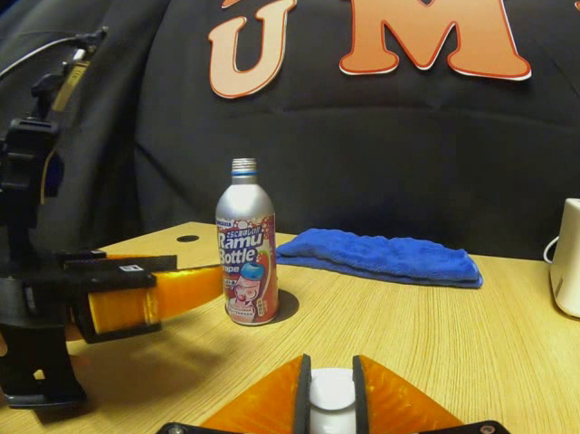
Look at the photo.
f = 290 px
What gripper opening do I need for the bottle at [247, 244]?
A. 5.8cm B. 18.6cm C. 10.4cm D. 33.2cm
A.
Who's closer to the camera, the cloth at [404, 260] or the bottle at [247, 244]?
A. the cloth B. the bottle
B.
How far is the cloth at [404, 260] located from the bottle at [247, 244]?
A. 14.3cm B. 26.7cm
B.
